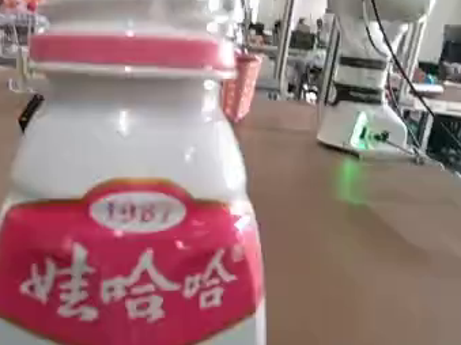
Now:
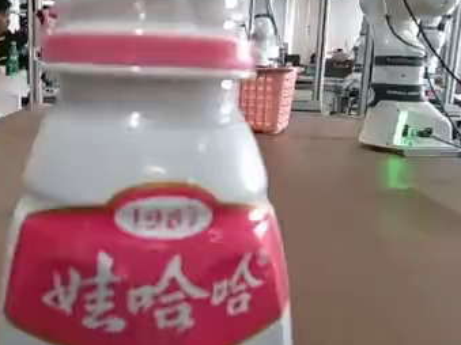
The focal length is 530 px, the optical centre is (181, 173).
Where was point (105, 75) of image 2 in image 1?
moved
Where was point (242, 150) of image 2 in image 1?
moved
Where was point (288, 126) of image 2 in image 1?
[248, 115]
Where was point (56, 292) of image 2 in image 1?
moved
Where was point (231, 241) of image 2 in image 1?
moved
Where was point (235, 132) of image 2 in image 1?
moved
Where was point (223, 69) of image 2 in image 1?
moved
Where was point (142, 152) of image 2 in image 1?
moved
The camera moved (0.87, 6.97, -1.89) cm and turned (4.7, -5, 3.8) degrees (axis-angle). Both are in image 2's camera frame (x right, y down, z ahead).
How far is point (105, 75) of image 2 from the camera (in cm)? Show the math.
Match in image 1: it moved, so can't triangulate
Depth ≈ 8.4 cm
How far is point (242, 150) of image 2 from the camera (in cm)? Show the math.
Match in image 1: it moved, so can't triangulate
Depth ≈ 9.4 cm
